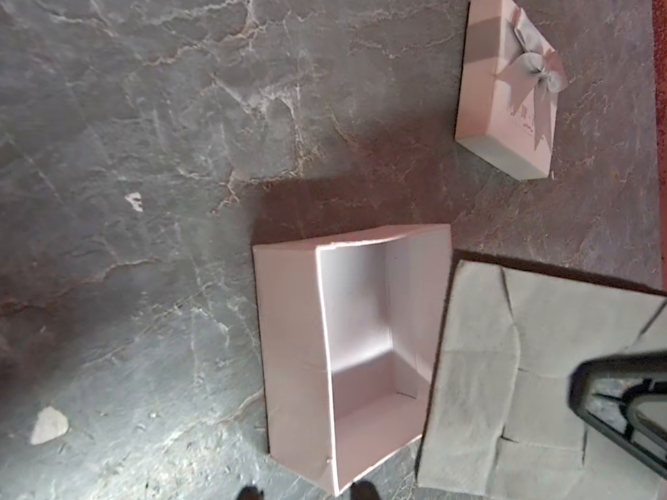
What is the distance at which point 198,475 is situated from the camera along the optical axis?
0.486 feet

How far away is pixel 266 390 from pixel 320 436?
0.028 meters

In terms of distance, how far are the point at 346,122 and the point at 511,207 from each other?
0.482 feet

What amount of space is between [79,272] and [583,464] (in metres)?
0.152

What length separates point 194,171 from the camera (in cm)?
14.5

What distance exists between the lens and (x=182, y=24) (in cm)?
14.2

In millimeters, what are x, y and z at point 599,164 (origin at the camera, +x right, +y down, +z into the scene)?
(218, -66, 400)

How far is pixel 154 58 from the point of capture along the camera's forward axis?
0.136 metres

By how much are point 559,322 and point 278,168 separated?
101 mm

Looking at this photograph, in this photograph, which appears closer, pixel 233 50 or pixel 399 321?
pixel 233 50

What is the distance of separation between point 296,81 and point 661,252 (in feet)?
1.857

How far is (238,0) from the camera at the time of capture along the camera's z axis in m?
0.156

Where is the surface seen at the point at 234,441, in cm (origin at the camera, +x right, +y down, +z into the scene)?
(-3.4, 6.0, 15.7)

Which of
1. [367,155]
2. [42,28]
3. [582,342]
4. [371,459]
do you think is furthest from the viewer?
[367,155]

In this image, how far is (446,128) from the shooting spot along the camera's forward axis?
0.245 metres

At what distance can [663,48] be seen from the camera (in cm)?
54.0

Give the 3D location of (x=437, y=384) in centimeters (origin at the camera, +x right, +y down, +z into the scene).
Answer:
(3.0, 3.7, 14.3)

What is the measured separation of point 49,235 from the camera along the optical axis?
0.384 feet

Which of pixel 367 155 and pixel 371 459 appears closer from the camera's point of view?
pixel 371 459

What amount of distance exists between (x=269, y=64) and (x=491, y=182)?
16.1 cm

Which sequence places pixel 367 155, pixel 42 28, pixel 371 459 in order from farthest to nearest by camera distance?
pixel 367 155, pixel 371 459, pixel 42 28

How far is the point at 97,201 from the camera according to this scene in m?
0.125

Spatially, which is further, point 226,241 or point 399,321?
point 399,321
